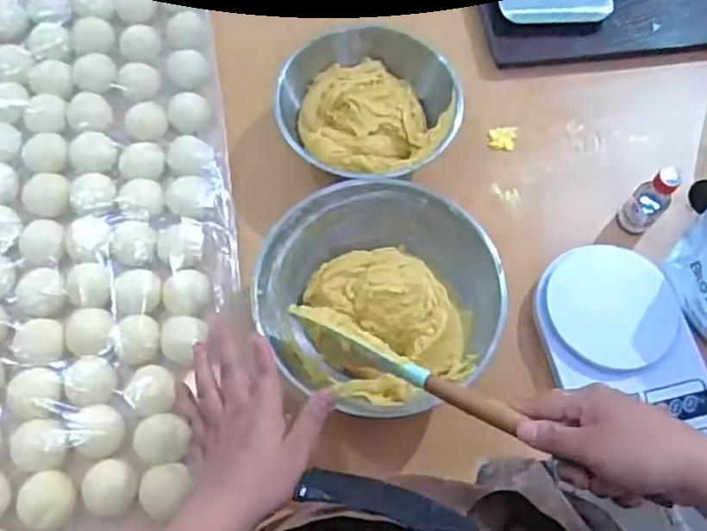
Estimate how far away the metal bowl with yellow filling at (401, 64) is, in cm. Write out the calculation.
Opposite edges: (274, 101), (464, 101)
Physical size ≈ 19.9 cm
Apparent size = 464 − 274 = 190 px
Focal length ≈ 660 px
Distance = focal length × physical size / apparent size = 660 × 19.9 / 190 = 69.1 cm
